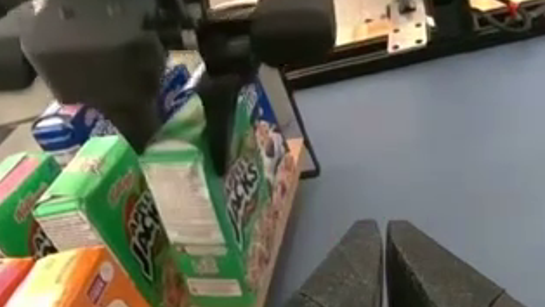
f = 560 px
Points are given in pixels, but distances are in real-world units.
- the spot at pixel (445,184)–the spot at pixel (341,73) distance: 278 millimetres.
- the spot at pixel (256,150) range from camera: 408 millimetres.
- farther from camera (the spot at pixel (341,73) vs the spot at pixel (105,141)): The spot at pixel (341,73).
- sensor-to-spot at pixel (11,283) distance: 289 millimetres.
